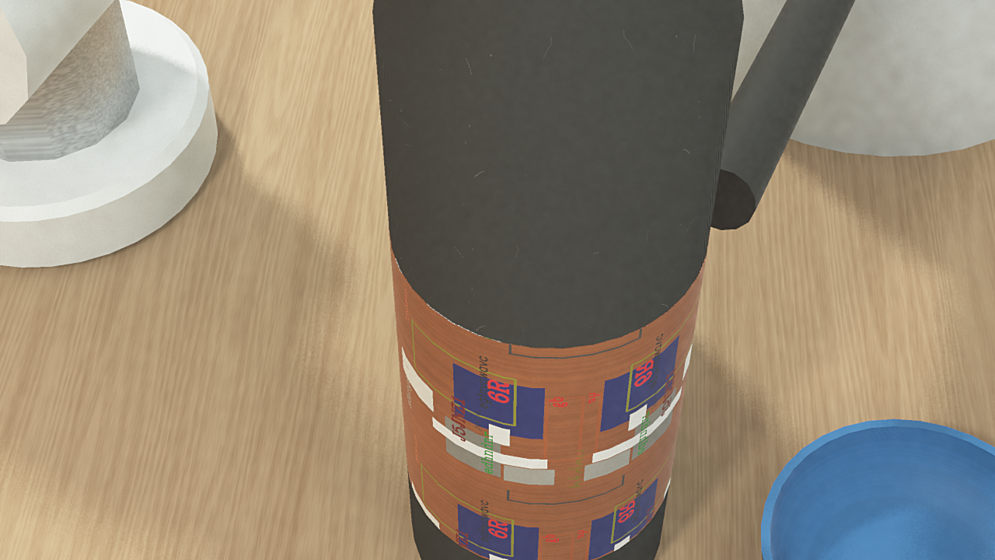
> How far off is the spot at pixel (773, 99) from whoever took this picture? Give it in inches. Digits only.
19.3
> How far off is the spot at pixel (620, 390) from whoever took this picture? Give it in inches. Digits only.
16.9
> How far off is the spot at pixel (582, 548) from whoever took this picture? Give it in inches. Digits only.
19.3
> How far off is the spot at pixel (10, 242) from whoever took this picture? Give it in inches. Digits only.
24.0
